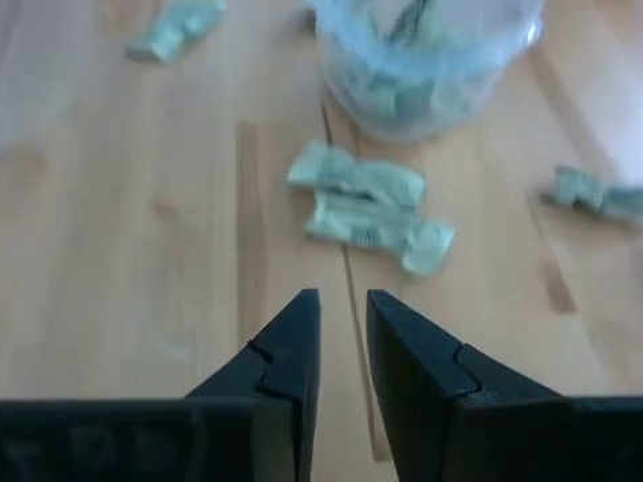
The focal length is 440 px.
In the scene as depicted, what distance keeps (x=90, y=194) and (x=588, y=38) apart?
0.284 meters

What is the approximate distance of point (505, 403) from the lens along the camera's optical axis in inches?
1.89

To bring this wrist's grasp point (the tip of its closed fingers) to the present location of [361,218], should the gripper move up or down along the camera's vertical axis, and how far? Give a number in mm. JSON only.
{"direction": "up", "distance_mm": 27}

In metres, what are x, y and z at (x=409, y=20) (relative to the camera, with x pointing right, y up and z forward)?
(0.035, 0.089, 0.175)

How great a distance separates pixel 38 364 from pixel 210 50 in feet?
0.592

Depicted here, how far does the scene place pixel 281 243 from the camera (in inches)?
7.14

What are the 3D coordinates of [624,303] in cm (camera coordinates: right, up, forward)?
(11.8, -2.4, 17.2)

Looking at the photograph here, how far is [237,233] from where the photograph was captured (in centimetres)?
18.3

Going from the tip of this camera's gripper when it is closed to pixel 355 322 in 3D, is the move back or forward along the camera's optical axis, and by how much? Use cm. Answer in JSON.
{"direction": "forward", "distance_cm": 5.6}

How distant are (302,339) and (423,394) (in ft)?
0.074

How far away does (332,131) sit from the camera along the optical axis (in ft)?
0.700

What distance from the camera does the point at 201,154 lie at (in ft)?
0.669

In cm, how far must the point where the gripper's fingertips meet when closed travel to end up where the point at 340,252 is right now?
7.2

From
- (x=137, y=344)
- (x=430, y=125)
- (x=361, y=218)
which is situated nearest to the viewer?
(x=137, y=344)

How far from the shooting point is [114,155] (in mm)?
202

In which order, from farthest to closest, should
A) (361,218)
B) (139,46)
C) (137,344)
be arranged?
1. (139,46)
2. (361,218)
3. (137,344)

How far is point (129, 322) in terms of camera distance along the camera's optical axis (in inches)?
6.38

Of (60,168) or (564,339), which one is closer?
(564,339)

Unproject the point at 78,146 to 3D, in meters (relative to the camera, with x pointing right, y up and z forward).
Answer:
(-0.116, 0.045, 0.205)

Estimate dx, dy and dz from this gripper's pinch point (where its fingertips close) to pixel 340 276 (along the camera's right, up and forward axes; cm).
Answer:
(0.0, 0.4, 6.5)

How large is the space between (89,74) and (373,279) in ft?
0.617

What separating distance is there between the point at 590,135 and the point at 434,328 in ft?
0.612

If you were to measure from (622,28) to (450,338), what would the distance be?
0.279m

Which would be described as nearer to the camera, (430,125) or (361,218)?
(361,218)

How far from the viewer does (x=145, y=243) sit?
0.588 ft

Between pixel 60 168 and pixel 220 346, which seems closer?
pixel 220 346

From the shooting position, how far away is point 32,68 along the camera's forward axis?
23.1cm
